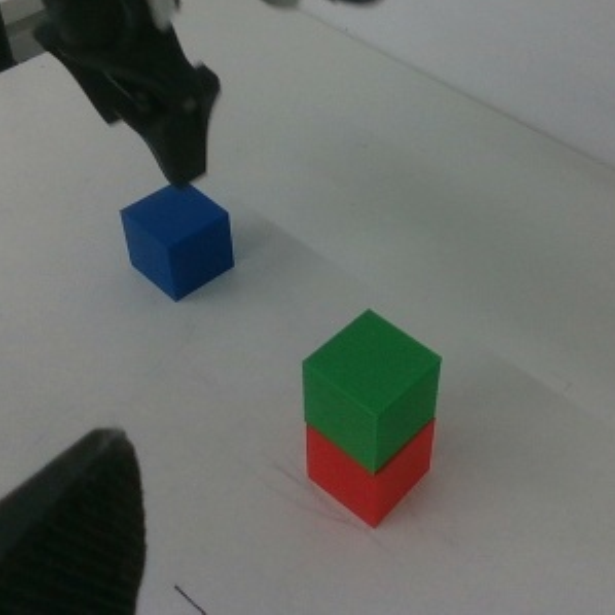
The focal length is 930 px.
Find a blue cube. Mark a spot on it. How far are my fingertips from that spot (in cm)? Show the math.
Where the fingertips would meet: at (422, 500), depth ≈ 11.9 cm
Blue cube: at (175, 241), depth ≈ 58.5 cm
Ahead = object depth - fingertip depth = 58.5 - 11.9 = 46.6 cm
Right of the fingertips ≈ -12.7 cm
Down from the fingertips ≈ -3.7 cm
Straight-line distance = √(ahead² + right² + down²) = √(46.6² + (-12.7)² + (-3.7)²) = 48.4 cm
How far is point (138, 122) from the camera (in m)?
0.489
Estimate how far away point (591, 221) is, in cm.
70.4
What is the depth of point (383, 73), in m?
0.836
